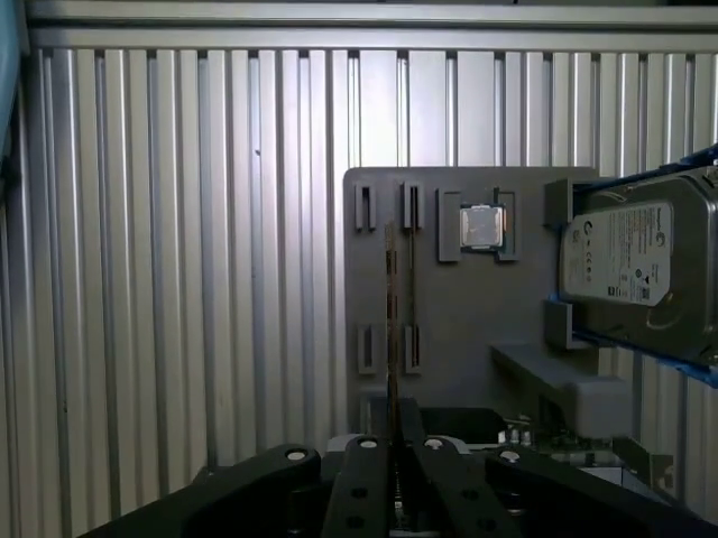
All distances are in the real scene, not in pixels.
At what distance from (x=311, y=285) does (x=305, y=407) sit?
100mm

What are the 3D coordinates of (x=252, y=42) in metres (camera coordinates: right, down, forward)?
(-0.084, -0.183, 0.345)

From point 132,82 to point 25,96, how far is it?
84 millimetres

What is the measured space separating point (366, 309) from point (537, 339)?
141 mm

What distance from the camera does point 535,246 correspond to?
0.353m

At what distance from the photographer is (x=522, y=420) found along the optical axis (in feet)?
1.026

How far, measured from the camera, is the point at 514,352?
332mm

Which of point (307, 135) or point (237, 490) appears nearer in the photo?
point (237, 490)

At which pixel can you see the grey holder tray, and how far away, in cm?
[449,336], 35.3 cm

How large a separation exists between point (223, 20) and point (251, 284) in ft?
0.680

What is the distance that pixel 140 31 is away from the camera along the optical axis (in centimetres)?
34.2

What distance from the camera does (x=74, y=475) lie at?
355 mm

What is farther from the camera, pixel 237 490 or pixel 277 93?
pixel 277 93

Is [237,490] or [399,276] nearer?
[237,490]

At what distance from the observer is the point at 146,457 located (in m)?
0.357

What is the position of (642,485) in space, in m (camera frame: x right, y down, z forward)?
(0.218, 0.163, 0.338)

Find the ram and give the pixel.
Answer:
[389,315]

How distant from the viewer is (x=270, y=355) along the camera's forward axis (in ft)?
1.172

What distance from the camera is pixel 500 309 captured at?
1.162 feet
